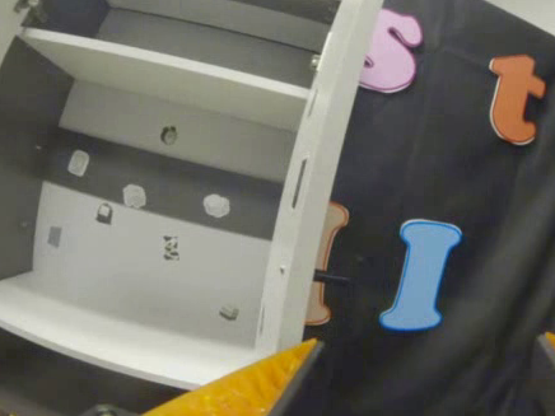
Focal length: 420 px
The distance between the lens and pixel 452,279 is 87.5 centimeters.
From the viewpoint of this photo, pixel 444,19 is 87.2 centimeters away.
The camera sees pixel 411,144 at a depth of 85.6 centimeters.
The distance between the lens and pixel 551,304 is 85.9 centimeters.
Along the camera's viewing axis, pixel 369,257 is 85.9 centimeters out.
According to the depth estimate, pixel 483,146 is 86.0 centimeters from the camera.
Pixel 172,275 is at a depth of 76.7 centimeters.
